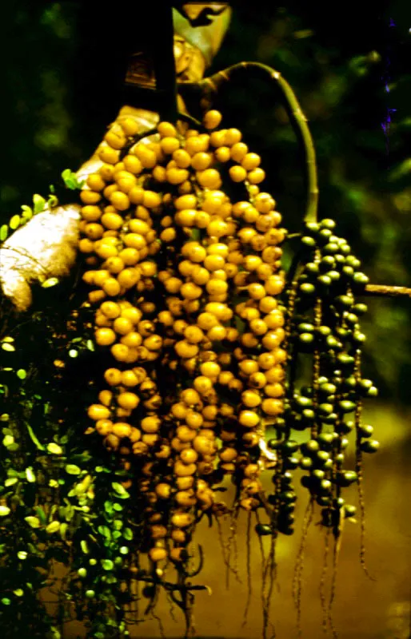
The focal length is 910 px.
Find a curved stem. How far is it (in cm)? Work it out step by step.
Location: (292, 115)
Edges: (242, 62), (316, 220)
Span in the image = sqrt((316 - 242)^2 + (220 - 62)^2) = 174 px
Actual span: about 17.0 cm
Distance = focal length * actual span / span in the image = 910 * 17.0 / 174 = 88.9 cm
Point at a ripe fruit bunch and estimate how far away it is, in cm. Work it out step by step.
Location: (185, 319)
Edges: (178, 124), (185, 561)
Span in the image = sqrt((185 - 178)^2 + (561 - 124)^2) = 437 px
Actual span: about 37.7 cm
Distance = focal length * actual span / span in the image = 910 * 37.7 / 437 = 78.5 cm
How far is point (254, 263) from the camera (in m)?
0.775
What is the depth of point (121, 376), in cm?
77.9
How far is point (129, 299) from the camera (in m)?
0.797
